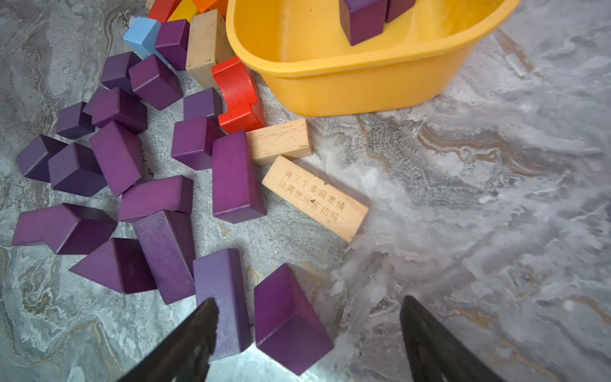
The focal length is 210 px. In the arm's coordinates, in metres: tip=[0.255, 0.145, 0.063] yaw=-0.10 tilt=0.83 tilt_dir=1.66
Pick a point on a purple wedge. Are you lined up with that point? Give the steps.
Purple wedge: at (290, 317)
Going straight down, the gripper lands at: (322, 296)
Offset right in the image: about -0.014 m
Offset up in the image: about -0.007 m
Image right, in the arm's axes = (cos(yaw), sin(yaw)) = (cos(-0.10), sin(-0.10)) = (0.995, -0.100)
Image up, in the arm's axes = (-sin(yaw), cos(yaw)) = (0.100, 0.995)
Move = offset right * image right + offset up * image up = -0.014 * (0.995, -0.100) + (-0.007) * (0.100, 0.995) = (-0.015, -0.006) m
Target = tip + move = (0.255, 0.145) + (-0.015, -0.006) = (0.240, 0.139) m
Length of the move = sqrt((-0.015)^2 + (-0.006)^2) = 0.016 m
Lined up (within 0.02 m)? 0.016 < 0.02, so yes
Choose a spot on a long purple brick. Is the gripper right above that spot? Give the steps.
Long purple brick: at (221, 290)
Going straight down, the gripper lands at: (322, 296)
Offset right in the image: about -0.068 m
Offset up in the image: about 0.003 m
Image right, in the arm's axes = (cos(yaw), sin(yaw)) = (cos(-0.10), sin(-0.10)) = (0.995, -0.100)
Image up, in the arm's axes = (-sin(yaw), cos(yaw)) = (0.100, 0.995)
Move = offset right * image right + offset up * image up = -0.068 * (0.995, -0.100) + 0.003 * (0.100, 0.995) = (-0.067, 0.010) m
Target = tip + move = (0.255, 0.145) + (-0.067, 0.010) = (0.188, 0.155) m
Length of the move = sqrt((-0.067)^2 + 0.010^2) = 0.068 m
Lined up (within 0.02 m)? 0.068 >= 0.02, so no
